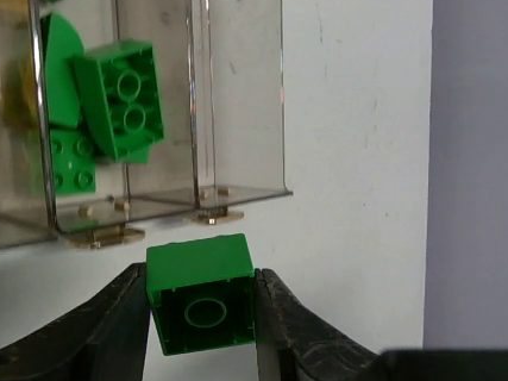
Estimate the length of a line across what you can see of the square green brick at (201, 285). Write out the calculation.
True size ≈ 3.5 cm
Edge pixels: (194, 241), (211, 348)
Apparent size = √((211 − 194)² + (348 − 241)²) = 108 px
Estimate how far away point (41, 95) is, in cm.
17.7
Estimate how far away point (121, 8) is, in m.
0.265
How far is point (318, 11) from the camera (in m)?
0.412
